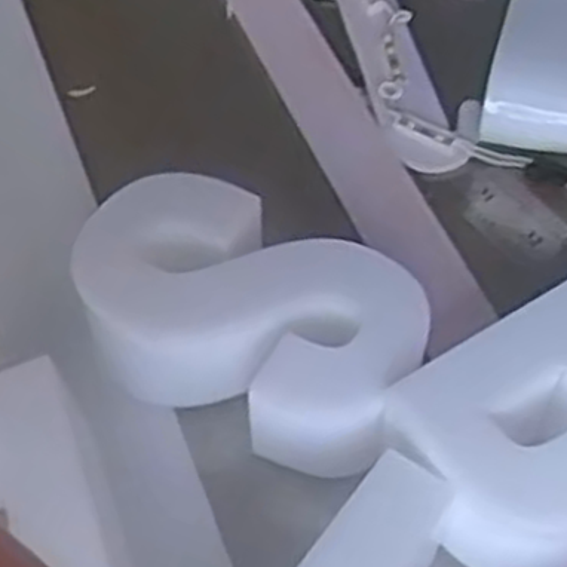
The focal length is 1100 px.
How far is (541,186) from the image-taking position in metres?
0.41

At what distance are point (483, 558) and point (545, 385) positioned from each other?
52 mm

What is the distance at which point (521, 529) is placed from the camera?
0.981 feet

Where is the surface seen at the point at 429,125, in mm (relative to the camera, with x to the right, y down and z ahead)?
(56, -60, 419)

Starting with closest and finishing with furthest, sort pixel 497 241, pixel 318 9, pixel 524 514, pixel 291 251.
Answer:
pixel 524 514 < pixel 291 251 < pixel 497 241 < pixel 318 9

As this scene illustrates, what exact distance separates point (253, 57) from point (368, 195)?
89mm

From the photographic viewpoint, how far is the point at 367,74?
0.45 metres

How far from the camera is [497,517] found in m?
0.30

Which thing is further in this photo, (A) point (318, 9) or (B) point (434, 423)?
(A) point (318, 9)

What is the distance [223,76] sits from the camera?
468 mm

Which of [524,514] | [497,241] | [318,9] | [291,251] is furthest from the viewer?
[318,9]

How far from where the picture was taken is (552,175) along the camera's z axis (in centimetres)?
40.7

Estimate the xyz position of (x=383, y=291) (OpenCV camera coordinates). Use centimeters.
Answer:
(3.0, 0.2, 33.5)

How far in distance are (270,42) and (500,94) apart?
11.3 cm

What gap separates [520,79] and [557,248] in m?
0.07

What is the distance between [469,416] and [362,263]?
0.209 ft

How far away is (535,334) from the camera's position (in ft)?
1.04

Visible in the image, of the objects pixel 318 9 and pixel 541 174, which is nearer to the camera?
pixel 541 174

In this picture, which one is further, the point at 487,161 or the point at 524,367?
the point at 487,161

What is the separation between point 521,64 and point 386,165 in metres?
0.06

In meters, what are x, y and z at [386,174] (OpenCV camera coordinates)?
(0.039, -0.041, 0.417)

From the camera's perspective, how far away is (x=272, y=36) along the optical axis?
1.532 ft

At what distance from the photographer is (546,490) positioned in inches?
11.65
